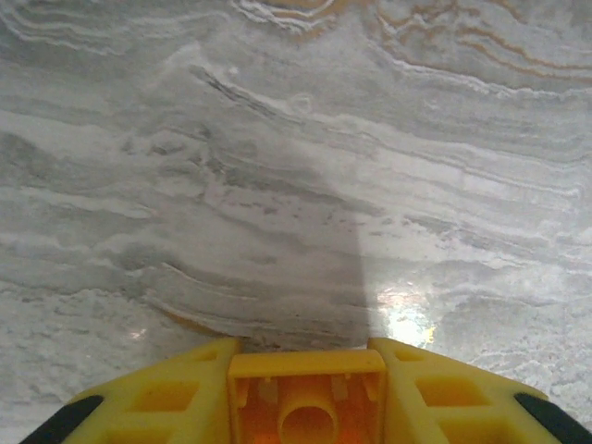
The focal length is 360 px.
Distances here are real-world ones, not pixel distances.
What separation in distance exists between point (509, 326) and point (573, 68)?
0.073 metres

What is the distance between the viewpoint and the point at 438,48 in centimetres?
8.6

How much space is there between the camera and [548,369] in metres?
0.114

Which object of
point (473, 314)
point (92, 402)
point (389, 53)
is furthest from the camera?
point (473, 314)

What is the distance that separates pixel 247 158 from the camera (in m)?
0.084

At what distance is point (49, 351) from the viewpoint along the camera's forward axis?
8.5 centimetres

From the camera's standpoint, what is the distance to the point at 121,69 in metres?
0.075

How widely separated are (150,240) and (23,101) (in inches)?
1.49

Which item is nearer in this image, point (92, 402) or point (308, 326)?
point (92, 402)

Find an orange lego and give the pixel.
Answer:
[307,407]

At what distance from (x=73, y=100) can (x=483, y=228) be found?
104mm

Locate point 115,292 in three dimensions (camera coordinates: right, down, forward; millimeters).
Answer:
(-44, 17, 85)

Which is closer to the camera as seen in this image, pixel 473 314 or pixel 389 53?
pixel 389 53

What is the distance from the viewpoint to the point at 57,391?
0.288 ft

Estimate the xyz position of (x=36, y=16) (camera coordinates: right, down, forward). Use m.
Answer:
(-0.052, -0.041, 0.071)

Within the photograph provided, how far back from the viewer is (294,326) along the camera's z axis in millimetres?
95

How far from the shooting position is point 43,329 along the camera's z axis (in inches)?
3.30

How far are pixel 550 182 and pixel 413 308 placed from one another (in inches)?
2.03
